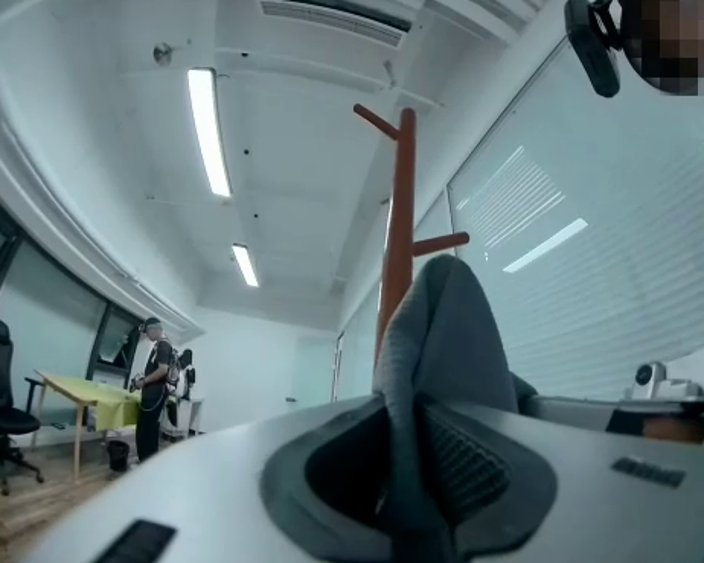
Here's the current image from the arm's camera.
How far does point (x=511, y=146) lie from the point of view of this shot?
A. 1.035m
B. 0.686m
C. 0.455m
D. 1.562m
B
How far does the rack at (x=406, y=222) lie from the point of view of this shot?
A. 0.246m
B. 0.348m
A
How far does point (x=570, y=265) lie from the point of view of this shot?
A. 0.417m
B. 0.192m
A
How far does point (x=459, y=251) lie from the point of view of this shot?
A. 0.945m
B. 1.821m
A
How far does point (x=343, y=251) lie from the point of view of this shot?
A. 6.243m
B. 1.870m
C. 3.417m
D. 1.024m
C
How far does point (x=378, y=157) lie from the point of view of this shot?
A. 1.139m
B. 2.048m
B
